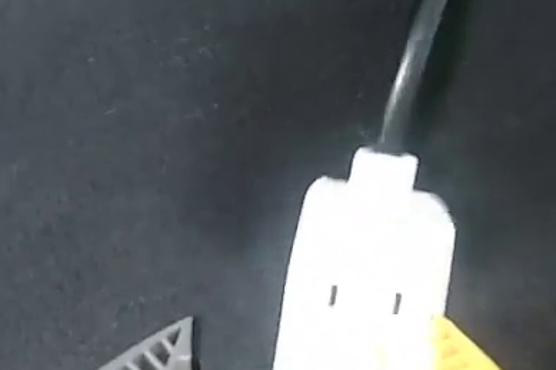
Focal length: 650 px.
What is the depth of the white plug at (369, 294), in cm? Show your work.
Physical span ≈ 2.9 cm
Opposite edges: (287, 282), (444, 305)
Span in pixels = sqrt((444 - 287)^2 + (305 - 282)^2) = 159 px
Distance = focal length * physical span / span in pixels = 650 * 2.9 / 159 = 11.9 cm
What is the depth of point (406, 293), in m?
0.118
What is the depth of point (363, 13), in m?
0.123
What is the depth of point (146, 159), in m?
0.136
